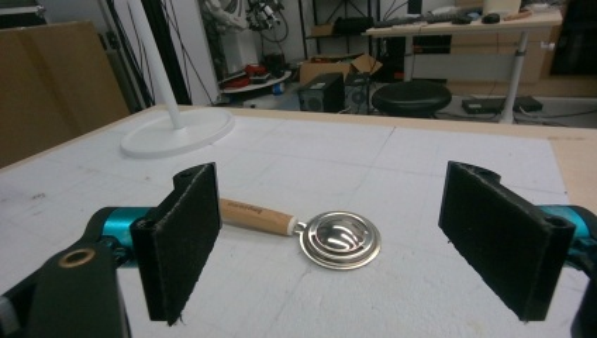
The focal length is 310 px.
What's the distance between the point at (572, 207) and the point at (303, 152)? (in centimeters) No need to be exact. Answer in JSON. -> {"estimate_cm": 38}
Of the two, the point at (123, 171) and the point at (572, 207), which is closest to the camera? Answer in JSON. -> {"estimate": "point at (572, 207)"}
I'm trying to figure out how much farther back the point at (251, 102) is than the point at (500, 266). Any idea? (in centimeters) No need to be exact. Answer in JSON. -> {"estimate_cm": 296}
